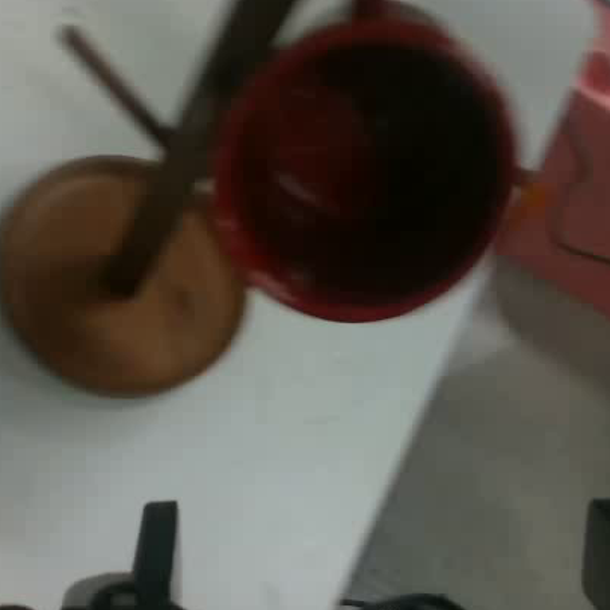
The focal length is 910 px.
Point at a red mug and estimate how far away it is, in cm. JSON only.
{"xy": [367, 154], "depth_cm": 35.5}
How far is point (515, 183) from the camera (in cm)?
29.1
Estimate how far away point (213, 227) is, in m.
0.543
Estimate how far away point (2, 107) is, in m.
0.537
